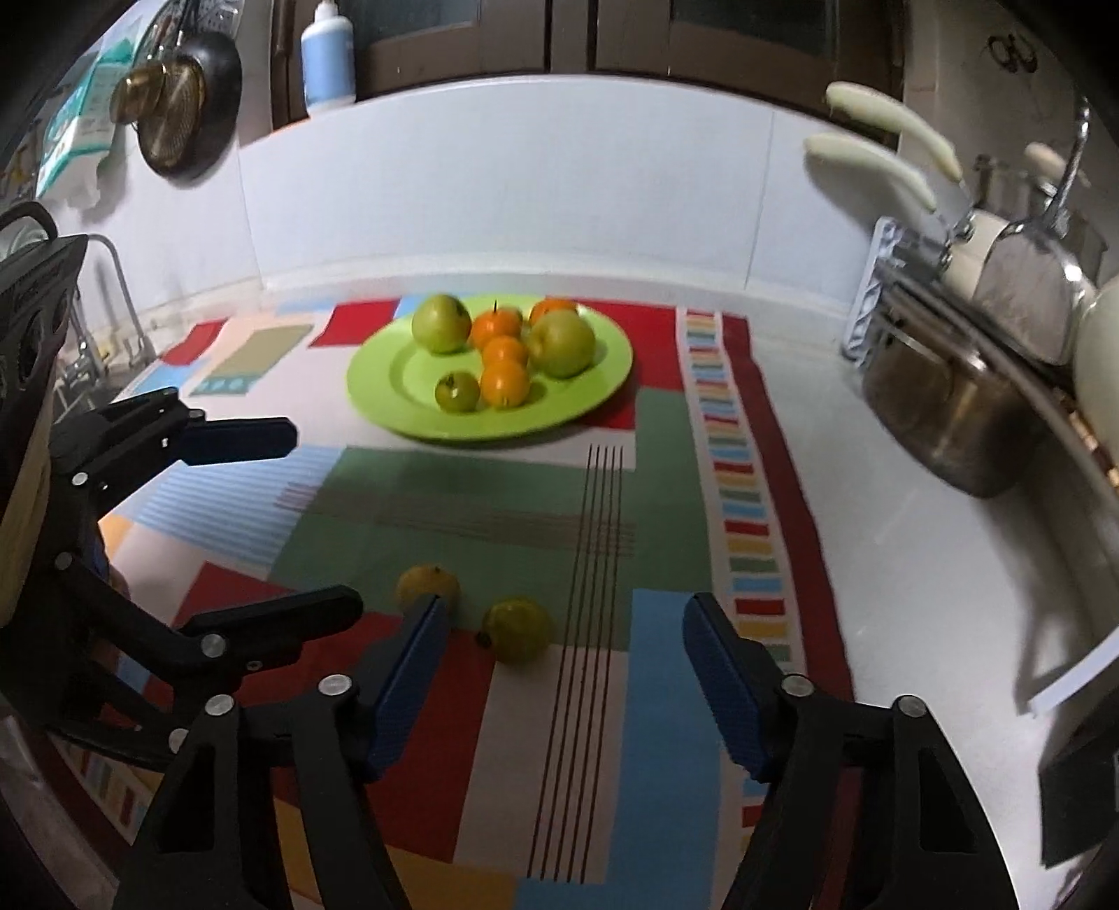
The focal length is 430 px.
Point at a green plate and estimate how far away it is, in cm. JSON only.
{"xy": [390, 377], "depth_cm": 30.6}
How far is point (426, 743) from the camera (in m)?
0.14
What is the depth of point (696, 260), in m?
0.38
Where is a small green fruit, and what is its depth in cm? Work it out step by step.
Location: (515, 627)
Endpoints: (490, 607), (542, 653)
Size in the image = √((542 − 490)² + (653 − 607)²) = 69 px
Real size ≈ 2.7 cm
Distance from the camera = focal length × real size ÷ size in the image = 430 × 2.7 ÷ 69 = 16.8 cm
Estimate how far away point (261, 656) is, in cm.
8.4
